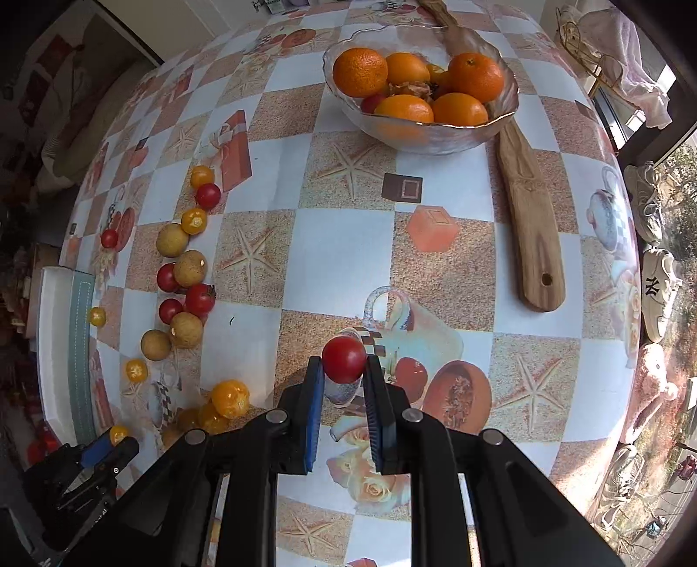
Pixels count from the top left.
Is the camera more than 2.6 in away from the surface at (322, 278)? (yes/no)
Yes.
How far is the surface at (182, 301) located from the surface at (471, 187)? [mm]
222 mm.
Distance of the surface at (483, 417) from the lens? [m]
0.127 m.
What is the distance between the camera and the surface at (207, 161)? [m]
0.197 m.
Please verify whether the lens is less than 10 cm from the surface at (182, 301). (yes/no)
No.
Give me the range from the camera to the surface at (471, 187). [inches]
5.7 in.
